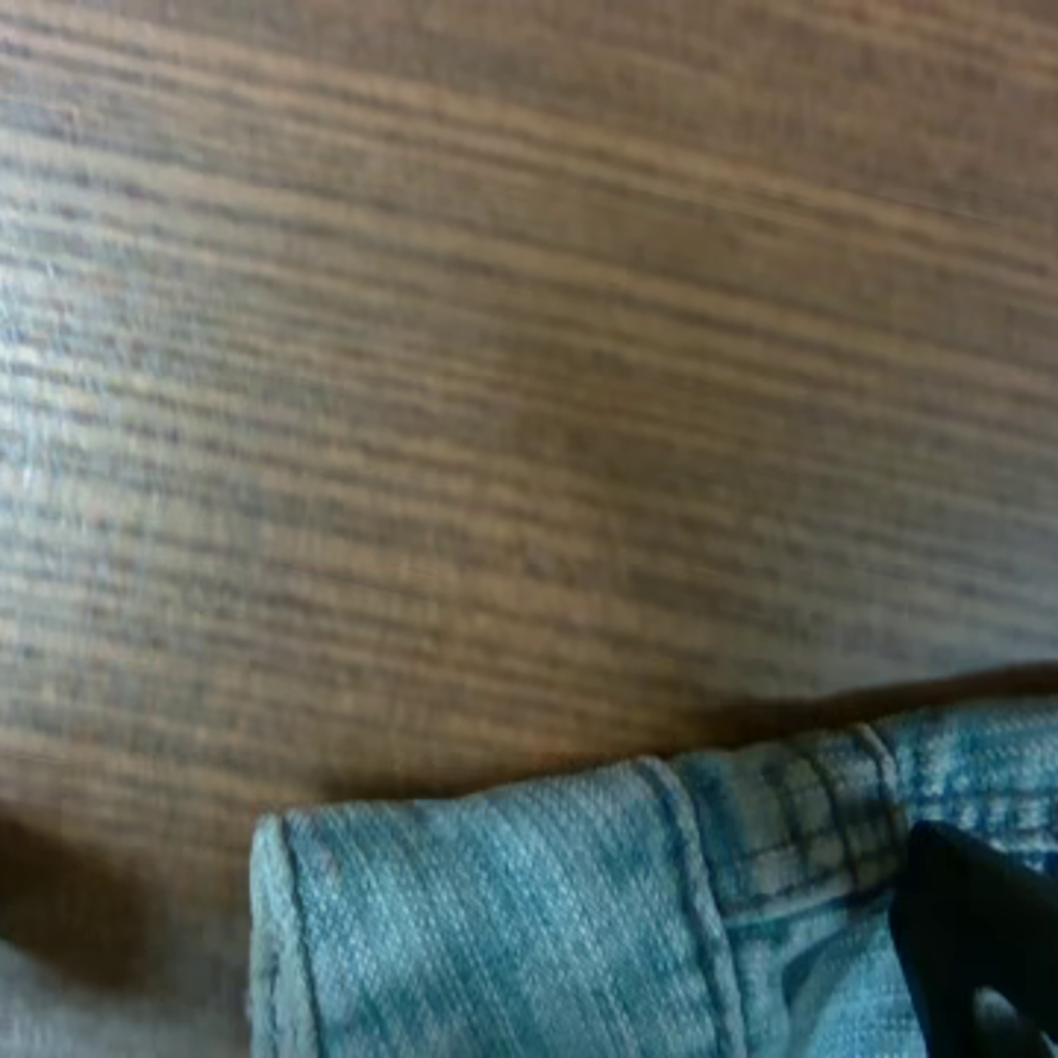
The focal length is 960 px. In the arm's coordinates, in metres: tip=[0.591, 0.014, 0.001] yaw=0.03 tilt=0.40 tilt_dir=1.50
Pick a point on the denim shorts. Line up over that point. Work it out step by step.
Denim shorts: at (630, 909)
Going straight down, the gripper lands at: (429, 868)
Error right in the picture ~ 0.020 m
Error up in the picture ~ -0.004 m
Picture right, in the arm's axes = (cos(yaw), sin(yaw)) = (cos(0.03), sin(0.03)) = (1.000, 0.030)
Picture up, in the arm's axes = (-sin(yaw), cos(yaw)) = (-0.030, 1.000)
Move = error right * picture right + error up * picture up = 0.020 * (1.000, 0.030) + (-0.004) * (-0.030, 1.000) = (0.020, -0.003) m
Target = tip + move = (0.591, 0.014) + (0.020, -0.003) = (0.611, 0.011) m
Distance to move = sqrt(0.020**2 + (-0.003)**2) = 0.02022 m
Lined up before the move (within 0.02 m)? 0.02022 >= 0.02, so no
